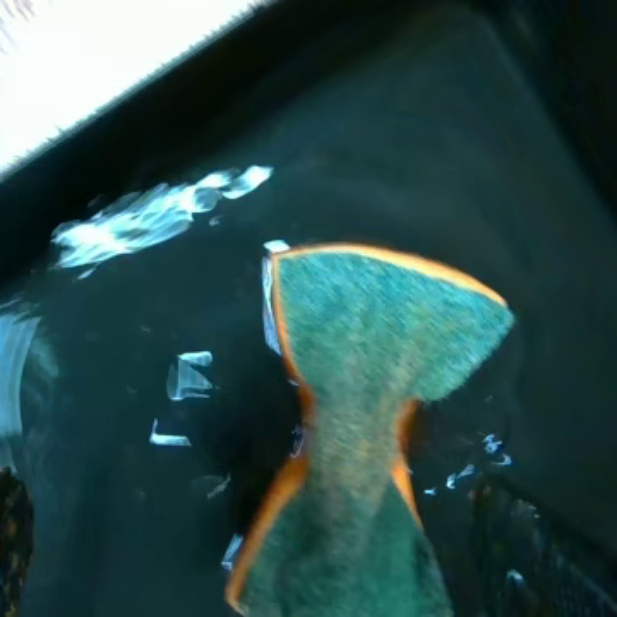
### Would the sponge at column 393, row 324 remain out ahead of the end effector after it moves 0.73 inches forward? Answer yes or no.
yes

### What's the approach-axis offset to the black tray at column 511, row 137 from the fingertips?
around 9.2 centimetres

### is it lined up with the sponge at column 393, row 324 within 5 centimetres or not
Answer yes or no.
yes

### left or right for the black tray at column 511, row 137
right

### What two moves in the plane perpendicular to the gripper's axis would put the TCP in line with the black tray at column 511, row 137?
right by 7.5 centimetres / up by 4.7 centimetres

